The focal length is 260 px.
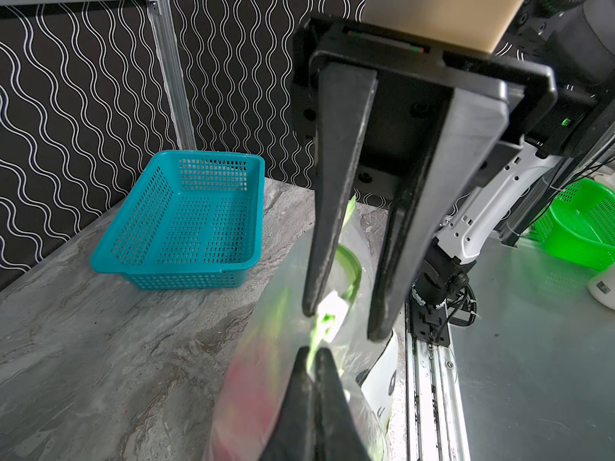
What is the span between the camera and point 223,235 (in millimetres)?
633

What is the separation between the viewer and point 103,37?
0.567 m

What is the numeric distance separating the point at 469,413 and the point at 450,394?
3.4 cm

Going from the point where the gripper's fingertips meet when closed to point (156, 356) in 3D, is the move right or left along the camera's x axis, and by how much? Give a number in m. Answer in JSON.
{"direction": "left", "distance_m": 0.249}

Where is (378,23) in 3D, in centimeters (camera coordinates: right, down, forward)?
(2.9, -7.9, 10.0)

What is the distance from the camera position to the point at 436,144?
0.083 m

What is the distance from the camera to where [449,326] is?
0.523 meters

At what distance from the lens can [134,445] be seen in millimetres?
363

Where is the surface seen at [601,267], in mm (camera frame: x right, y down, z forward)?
(806, 94, 667)

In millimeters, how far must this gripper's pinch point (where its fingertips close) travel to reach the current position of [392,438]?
399

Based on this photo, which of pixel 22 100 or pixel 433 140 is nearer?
pixel 433 140

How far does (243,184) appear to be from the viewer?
72.9cm

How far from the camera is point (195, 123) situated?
0.840 meters

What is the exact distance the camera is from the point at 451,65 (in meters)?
0.097

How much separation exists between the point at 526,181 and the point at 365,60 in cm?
38.1

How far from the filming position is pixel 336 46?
9.2 cm

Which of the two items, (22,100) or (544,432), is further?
(22,100)

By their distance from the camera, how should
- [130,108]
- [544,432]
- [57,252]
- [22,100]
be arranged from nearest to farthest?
[544,432] → [22,100] → [57,252] → [130,108]

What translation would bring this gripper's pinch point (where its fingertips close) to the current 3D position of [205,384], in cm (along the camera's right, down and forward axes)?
(-16.2, 17.6, 32.0)

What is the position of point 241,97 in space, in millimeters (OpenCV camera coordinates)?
(-186, -358, 731)

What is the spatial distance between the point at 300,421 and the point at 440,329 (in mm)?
516

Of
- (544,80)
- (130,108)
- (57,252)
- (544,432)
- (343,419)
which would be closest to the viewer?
(343,419)

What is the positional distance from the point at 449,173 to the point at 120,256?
56.2 cm

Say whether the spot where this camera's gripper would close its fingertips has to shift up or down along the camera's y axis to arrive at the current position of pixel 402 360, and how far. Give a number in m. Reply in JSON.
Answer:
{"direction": "down", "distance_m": 0.174}

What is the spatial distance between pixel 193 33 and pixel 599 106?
0.823m

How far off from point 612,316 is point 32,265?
127.1 centimetres

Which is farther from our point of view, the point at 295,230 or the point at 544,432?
the point at 295,230
